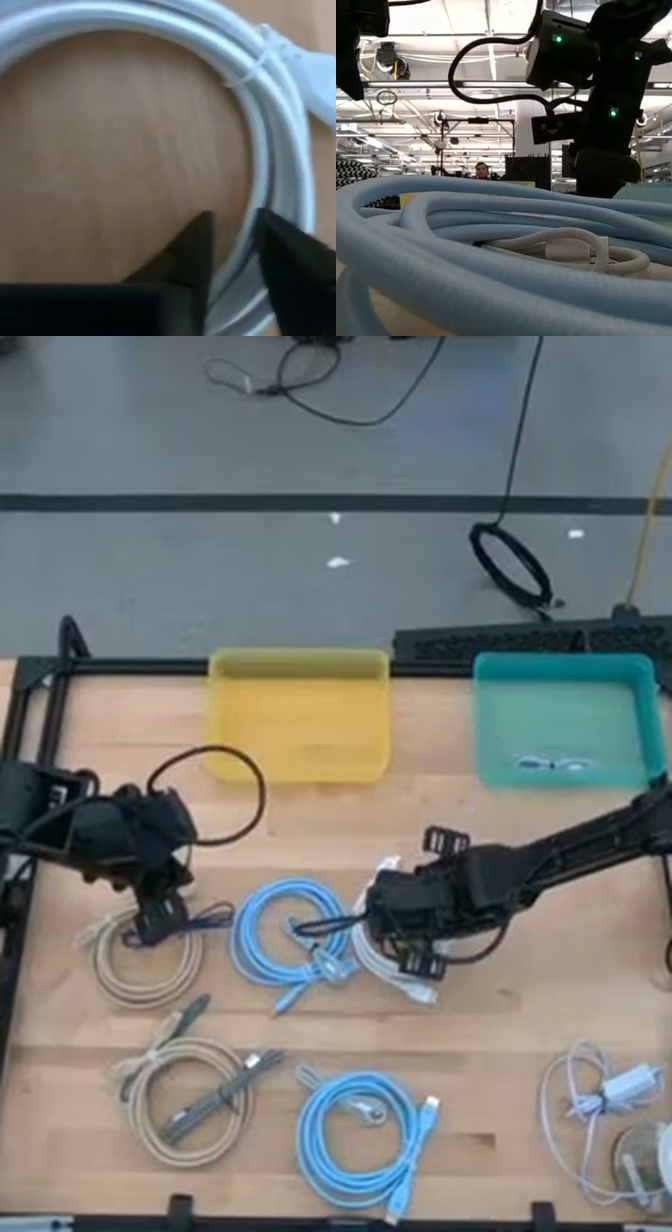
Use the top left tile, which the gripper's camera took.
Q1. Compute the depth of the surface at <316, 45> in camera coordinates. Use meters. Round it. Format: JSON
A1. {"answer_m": 0.11}

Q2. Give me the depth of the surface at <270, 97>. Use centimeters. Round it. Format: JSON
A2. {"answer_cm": 10}

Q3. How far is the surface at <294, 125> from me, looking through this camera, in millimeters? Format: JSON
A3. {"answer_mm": 95}

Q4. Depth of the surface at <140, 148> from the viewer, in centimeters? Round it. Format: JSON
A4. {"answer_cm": 10}

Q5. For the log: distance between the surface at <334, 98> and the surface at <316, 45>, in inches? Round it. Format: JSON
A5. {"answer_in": 1}

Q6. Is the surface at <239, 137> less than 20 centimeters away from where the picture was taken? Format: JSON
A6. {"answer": true}

